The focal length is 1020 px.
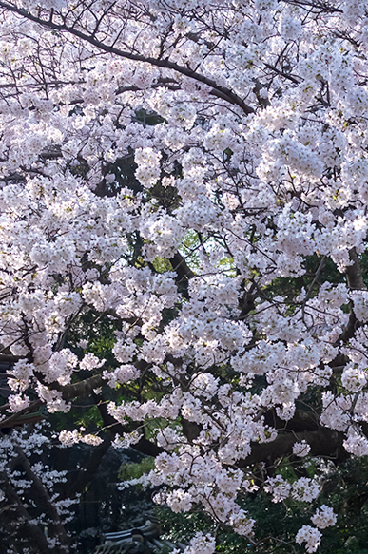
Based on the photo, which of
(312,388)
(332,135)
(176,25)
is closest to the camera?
(332,135)

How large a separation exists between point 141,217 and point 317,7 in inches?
71.0

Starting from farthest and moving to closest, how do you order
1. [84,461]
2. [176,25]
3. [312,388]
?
[84,461] > [312,388] > [176,25]

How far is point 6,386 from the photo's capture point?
35.4 feet

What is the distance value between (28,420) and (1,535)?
1038 cm

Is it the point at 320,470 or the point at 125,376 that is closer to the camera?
the point at 125,376

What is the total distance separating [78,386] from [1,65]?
2.72m

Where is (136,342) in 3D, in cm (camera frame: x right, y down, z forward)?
(-33, 46, 723)

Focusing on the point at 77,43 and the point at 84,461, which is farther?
the point at 84,461

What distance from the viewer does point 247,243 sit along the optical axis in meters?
6.92

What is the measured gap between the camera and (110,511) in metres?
26.1

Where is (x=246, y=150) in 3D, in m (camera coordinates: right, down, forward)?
(0.45, -0.89, 7.33)

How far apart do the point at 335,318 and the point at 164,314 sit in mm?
1193

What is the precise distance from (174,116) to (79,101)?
94.8 inches

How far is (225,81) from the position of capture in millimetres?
7596

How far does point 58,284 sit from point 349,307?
2.03 meters

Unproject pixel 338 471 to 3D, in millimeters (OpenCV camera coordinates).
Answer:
(1606, 2036, 10513)

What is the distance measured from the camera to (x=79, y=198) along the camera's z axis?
6988 millimetres

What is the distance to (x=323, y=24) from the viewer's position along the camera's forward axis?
7460 mm

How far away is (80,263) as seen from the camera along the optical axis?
23.3 ft

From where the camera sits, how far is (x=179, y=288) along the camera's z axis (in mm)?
7735

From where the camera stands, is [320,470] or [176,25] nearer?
[176,25]

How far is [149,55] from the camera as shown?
8.24 metres
